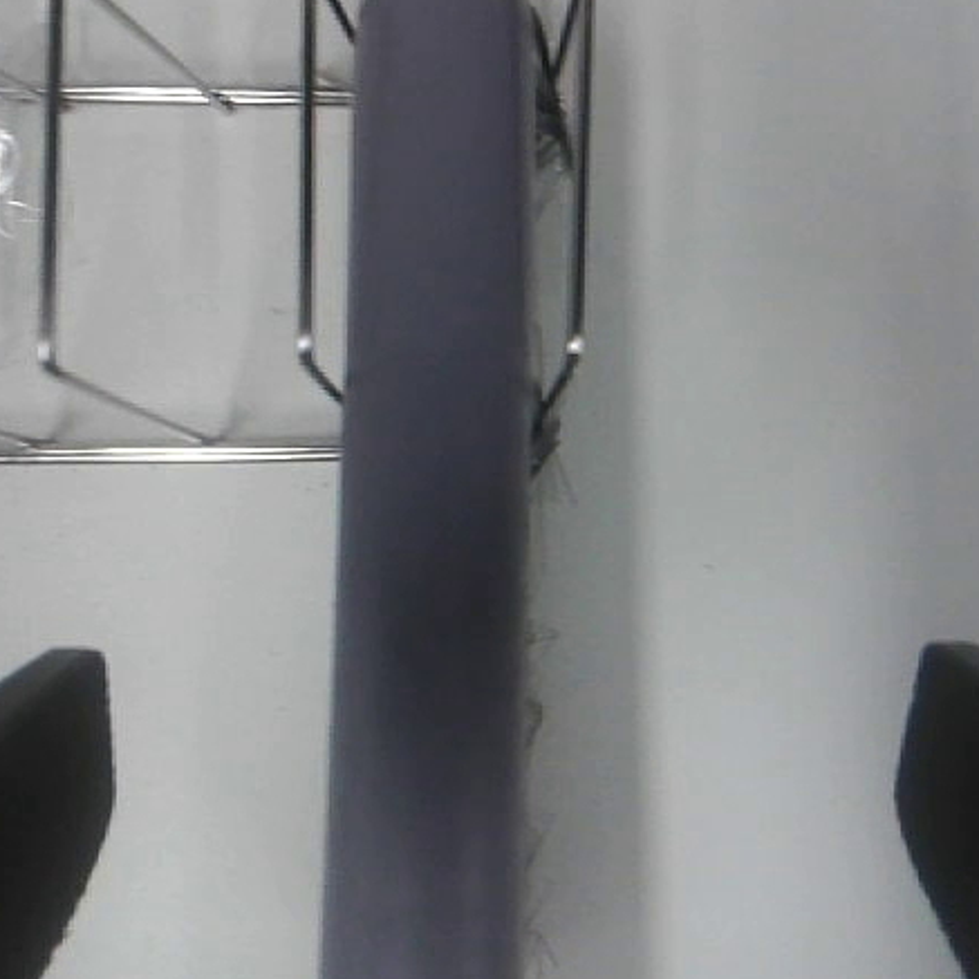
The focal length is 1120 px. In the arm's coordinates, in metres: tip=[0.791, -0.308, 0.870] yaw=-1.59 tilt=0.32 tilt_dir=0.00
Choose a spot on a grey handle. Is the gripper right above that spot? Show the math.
Grey handle: pixel (433, 498)
Spot straight below the gripper: (503, 652)
Gap right in the image ≈ -0.009 m
Gap up in the image ≈ 0.021 m
Image right, in the arm's axes = (cos(yaw), sin(yaw)) = (cos(-1.59), sin(-1.59)) = (-0.019, -1.000)
Image up, in the arm's axes = (-sin(yaw), cos(yaw)) = (1.000, -0.019)
Move = gap right × image right + gap up × image up = -0.009 × (-0.019, -1.000) + 0.021 × (1.000, -0.019) = (0.021, 0.009) m
Target = tip + move = (0.791, -0.308) + (0.021, 0.009) = (0.812, -0.299) m
Length of the move = √(0.021² + 0.009²) = 0.023 m
Lined up (within 0.02 m)? 0.023 ≥ 0.02, so no
